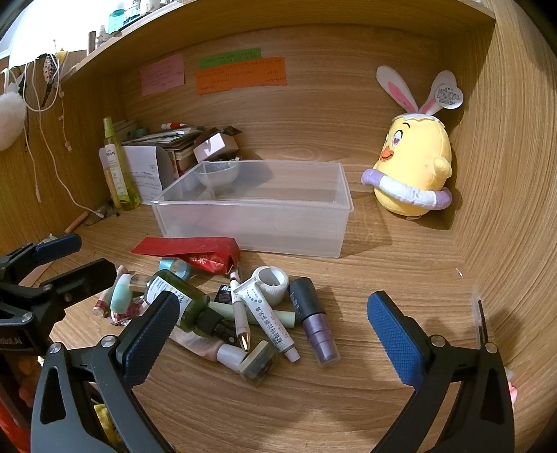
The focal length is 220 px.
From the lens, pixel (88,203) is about 15.9 in away.
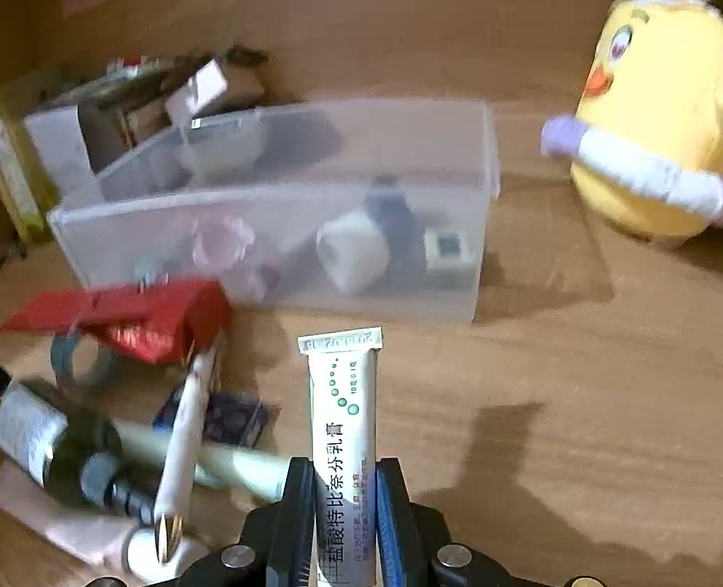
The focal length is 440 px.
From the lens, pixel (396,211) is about 7.1 in away.
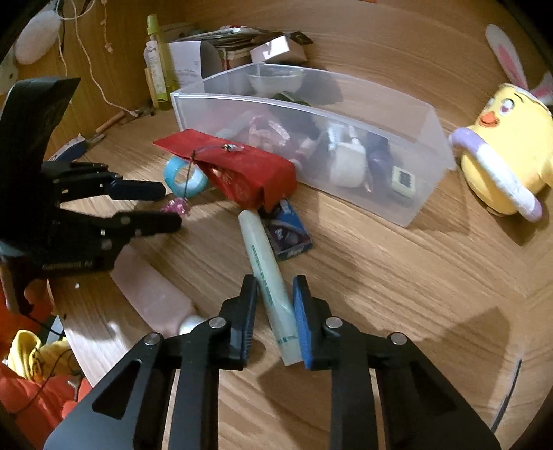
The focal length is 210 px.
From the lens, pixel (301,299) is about 3.7 in away.
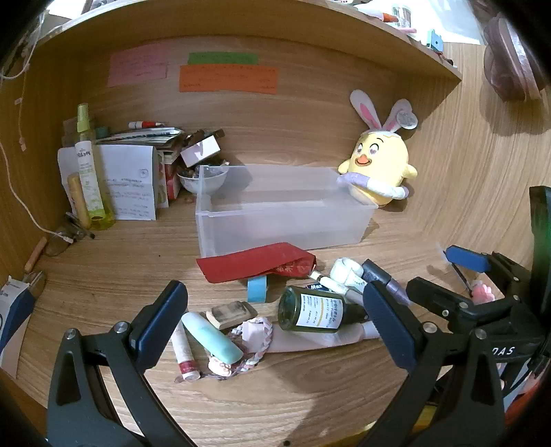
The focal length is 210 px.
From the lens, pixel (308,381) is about 5.9 in away.
